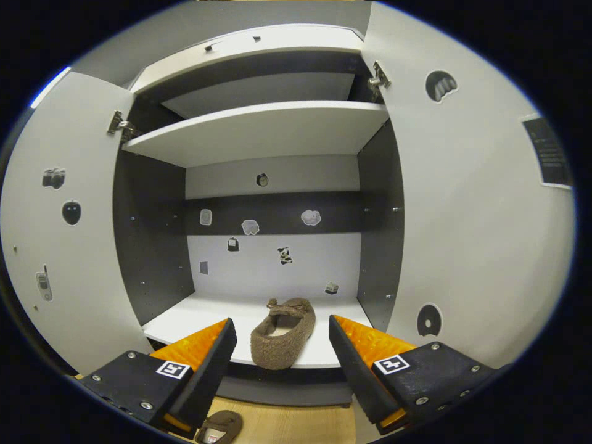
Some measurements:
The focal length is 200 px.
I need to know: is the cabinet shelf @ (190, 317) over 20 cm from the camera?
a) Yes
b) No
a
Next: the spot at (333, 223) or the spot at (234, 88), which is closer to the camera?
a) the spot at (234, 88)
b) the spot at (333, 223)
a
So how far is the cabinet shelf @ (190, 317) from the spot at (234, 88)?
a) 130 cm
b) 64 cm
b
